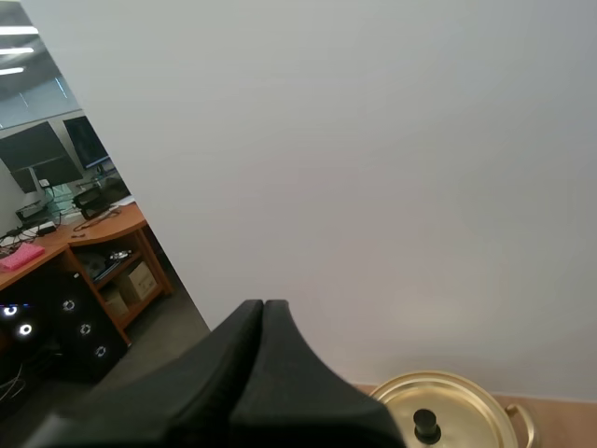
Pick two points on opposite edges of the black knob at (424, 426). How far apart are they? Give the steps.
Real size ≈ 2.3 cm
Endpoints: (415, 427), (437, 425)
Size in the image = √((437 − 415)² + (427 − 425)²) = 22 px
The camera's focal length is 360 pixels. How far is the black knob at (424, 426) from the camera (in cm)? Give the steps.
Depth = focal length × real size / size in the image = 360 × 2.3 / 22 = 37.6 cm
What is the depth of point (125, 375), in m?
1.83
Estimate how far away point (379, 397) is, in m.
0.44
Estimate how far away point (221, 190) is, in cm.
45.8
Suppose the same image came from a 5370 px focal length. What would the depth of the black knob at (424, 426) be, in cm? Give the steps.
Depth = focal length × real size / size in the image = 5370 × 2.3 / 22 = 561.4 cm
